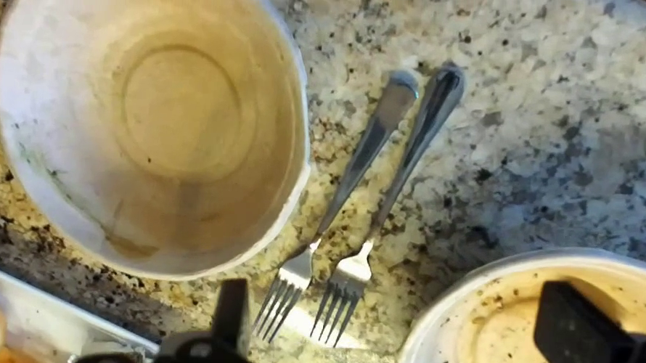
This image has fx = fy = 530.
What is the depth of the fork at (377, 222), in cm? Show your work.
Actual size ≈ 22.2 cm
Endpoints: (318, 341), (456, 65)
Size in pixels = sqrt((456 - 318)^2 + (341 - 65)^2) = 309 px
Distance = focal length * actual size / size in pixels = 530 * 22.2 / 309 = 38.1 cm
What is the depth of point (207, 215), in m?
0.384
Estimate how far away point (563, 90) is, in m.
0.325
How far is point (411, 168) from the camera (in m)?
0.355
